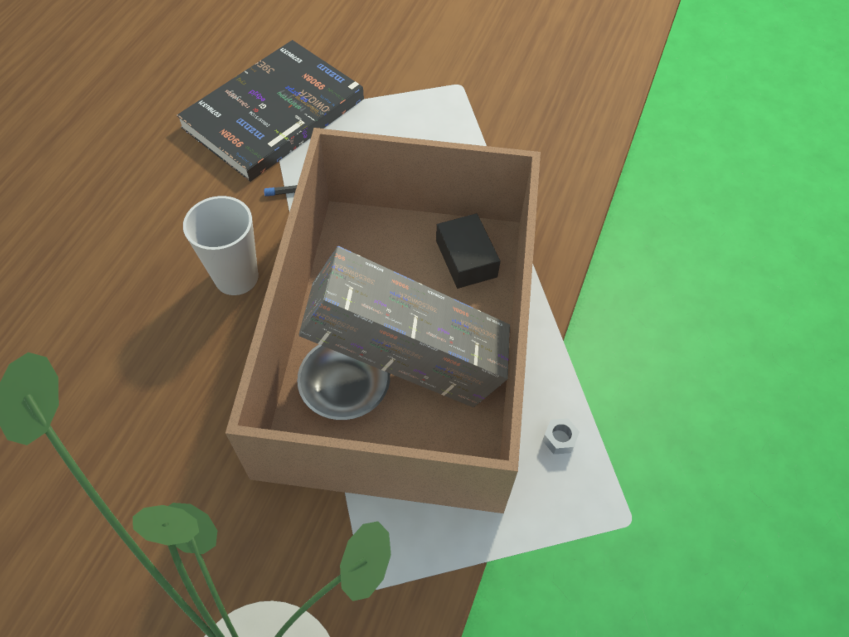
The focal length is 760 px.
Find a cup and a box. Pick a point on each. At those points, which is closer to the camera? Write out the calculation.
Cup: at (222, 230), depth ~ 87.3 cm
Box: at (406, 328), depth ~ 72.9 cm
Compare the depths: 72.9 < 87.3
Closer to the camera: box
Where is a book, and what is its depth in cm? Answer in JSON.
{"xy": [270, 109], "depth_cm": 102.3}
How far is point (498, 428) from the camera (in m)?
0.805
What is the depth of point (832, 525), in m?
1.453
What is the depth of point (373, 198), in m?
0.950
